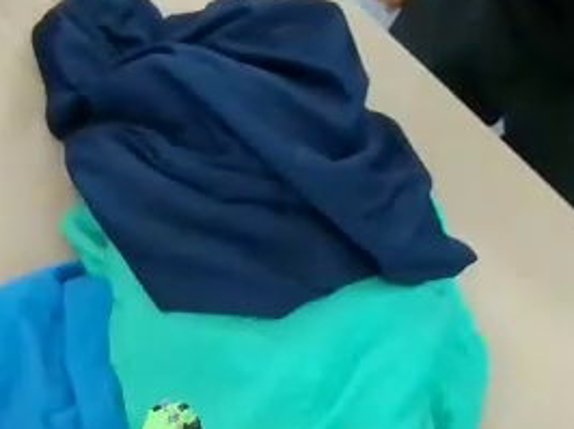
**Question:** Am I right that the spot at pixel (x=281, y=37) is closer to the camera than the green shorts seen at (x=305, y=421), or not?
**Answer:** nope

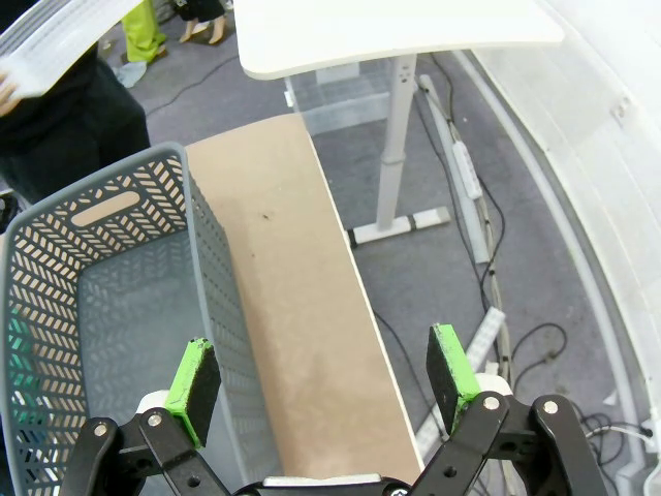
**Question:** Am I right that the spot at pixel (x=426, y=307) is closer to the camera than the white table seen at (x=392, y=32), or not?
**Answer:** nope

